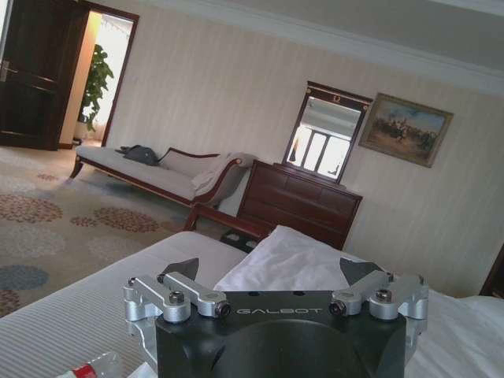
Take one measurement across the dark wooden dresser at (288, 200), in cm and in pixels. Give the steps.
Real size ≈ 113.3 cm
Edge pixels: (246, 186), (351, 223)
Apparent size = sqrt((351 - 246)^2 + (223 - 186)^2) = 111 px
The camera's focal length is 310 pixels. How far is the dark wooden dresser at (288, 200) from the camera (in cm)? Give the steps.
Depth = focal length * real size / apparent size = 310 * 113.3 / 111 = 316.4 cm
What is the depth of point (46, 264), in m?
1.766
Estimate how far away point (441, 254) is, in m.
3.382
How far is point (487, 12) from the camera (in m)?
2.303
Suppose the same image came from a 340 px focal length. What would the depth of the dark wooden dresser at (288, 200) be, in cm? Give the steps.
Depth = focal length * real size / apparent size = 340 * 113.3 / 111 = 347.0 cm
